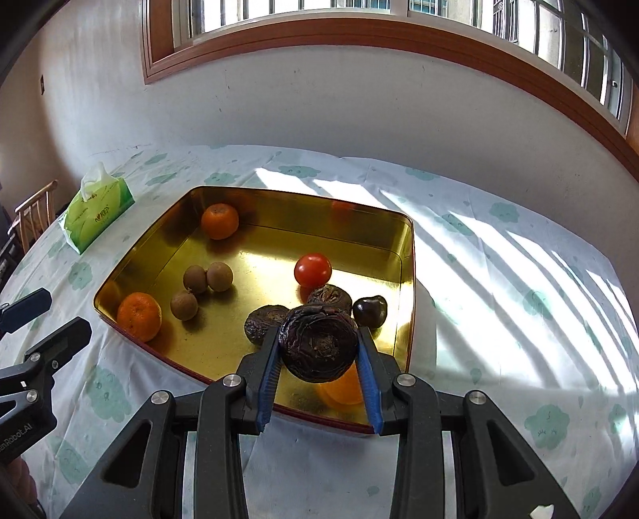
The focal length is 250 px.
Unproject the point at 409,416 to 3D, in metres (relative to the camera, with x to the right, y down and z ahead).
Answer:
(0.027, 0.043, 0.060)

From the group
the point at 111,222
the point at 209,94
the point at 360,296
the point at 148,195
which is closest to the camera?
the point at 360,296

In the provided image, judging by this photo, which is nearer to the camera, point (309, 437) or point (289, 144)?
point (309, 437)

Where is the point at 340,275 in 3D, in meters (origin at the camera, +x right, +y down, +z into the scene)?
(0.020, 0.004, 0.223)

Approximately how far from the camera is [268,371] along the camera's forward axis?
0.279 ft

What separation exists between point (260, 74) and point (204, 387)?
617mm

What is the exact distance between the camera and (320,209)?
0.759 feet

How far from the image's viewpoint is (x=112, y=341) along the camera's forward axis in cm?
16.5

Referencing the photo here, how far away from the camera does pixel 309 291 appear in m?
0.21

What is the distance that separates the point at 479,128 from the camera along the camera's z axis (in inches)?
14.15

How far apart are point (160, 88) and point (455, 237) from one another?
90.1cm

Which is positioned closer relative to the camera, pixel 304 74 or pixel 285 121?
pixel 304 74

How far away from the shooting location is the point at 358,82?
391 mm

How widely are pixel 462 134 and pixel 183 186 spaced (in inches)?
21.26

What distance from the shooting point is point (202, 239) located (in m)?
0.26

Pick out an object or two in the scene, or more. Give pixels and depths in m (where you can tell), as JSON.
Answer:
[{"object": "orange fruit", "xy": [344, 387], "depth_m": 0.133}, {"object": "gold-lined tin tray", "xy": [405, 256]}, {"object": "red tomato", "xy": [312, 270], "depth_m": 0.195}, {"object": "small dark chestnut", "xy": [370, 310], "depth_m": 0.174}, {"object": "green tissue pack", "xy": [98, 212]}, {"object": "wrinkled dark passion fruit", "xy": [318, 346], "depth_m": 0.105}]

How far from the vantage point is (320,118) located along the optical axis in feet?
1.57

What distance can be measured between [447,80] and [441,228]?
0.34 metres
